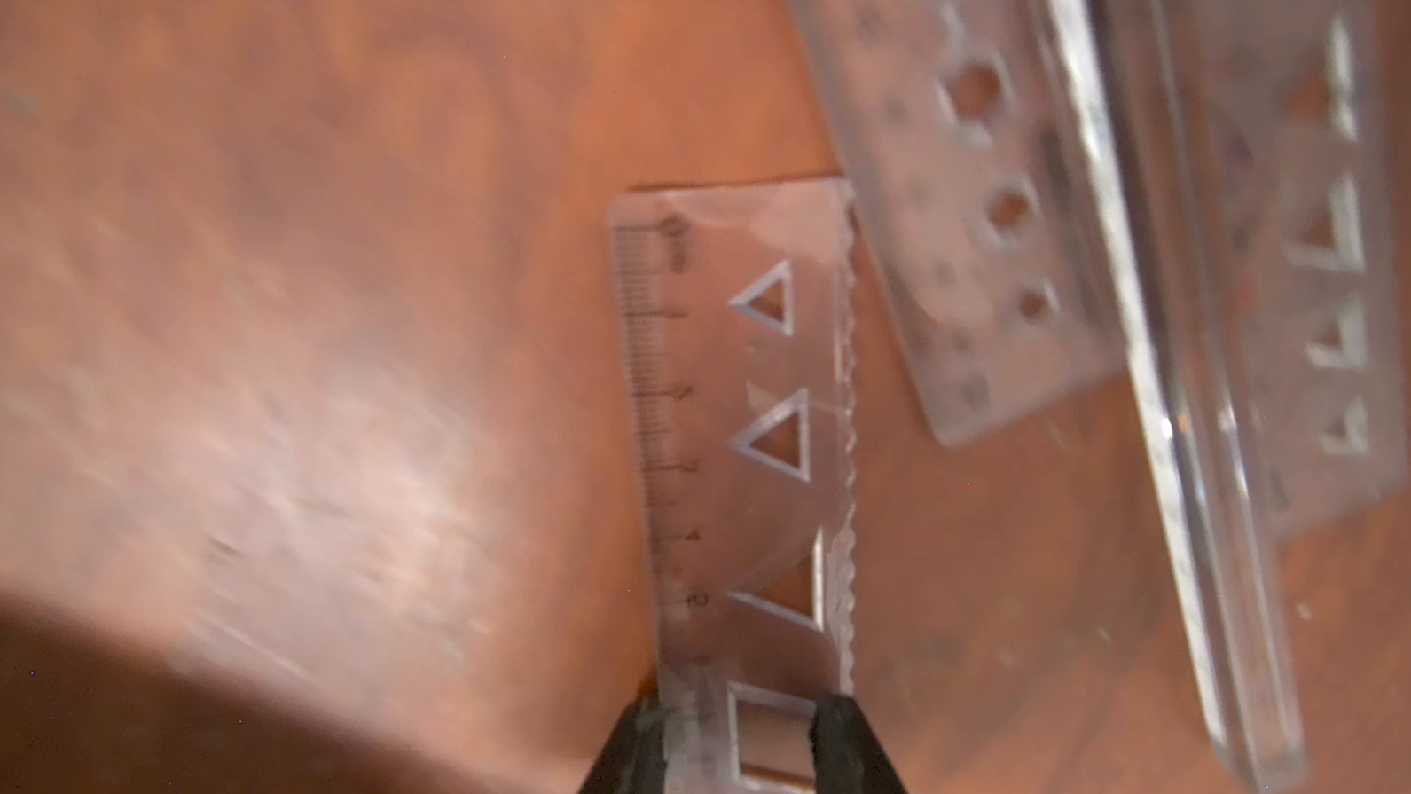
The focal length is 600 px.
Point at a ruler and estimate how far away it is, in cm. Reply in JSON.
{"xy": [729, 261], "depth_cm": 7.7}
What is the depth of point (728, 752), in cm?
9.5
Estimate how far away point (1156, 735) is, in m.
0.114
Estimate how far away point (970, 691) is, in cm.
10.4
